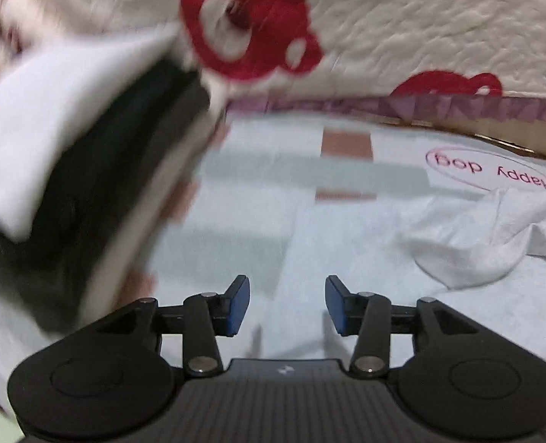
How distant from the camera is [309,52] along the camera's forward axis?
0.364 m

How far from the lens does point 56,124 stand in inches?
5.40

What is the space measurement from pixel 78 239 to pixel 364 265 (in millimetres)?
240

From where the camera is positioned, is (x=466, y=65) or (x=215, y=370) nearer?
(x=215, y=370)

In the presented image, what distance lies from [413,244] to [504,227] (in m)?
0.118

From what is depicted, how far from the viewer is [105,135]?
191 millimetres

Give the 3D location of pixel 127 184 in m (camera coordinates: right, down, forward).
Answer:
(-0.128, -0.032, 0.227)

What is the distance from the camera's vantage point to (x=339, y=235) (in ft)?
0.913

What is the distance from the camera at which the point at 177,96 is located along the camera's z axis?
0.987 feet

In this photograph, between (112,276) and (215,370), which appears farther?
(112,276)

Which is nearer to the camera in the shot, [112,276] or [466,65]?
[112,276]

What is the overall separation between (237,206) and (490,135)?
438mm

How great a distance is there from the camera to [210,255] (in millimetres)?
271

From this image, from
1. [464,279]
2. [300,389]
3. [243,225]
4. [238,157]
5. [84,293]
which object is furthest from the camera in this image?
[238,157]

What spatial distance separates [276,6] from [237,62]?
0.112 metres

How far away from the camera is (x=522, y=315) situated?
19.2 centimetres

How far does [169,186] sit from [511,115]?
1.762 feet

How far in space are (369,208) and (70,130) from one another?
284 millimetres

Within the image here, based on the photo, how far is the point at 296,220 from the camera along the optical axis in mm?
293

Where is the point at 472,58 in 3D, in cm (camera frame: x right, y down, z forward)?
(28.9, -24.2, 29.3)

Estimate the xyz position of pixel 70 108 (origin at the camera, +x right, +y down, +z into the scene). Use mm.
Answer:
(-138, -76, 148)

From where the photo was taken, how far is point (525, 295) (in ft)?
0.674

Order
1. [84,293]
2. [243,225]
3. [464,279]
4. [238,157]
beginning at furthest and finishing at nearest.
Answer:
[238,157] > [243,225] > [464,279] > [84,293]
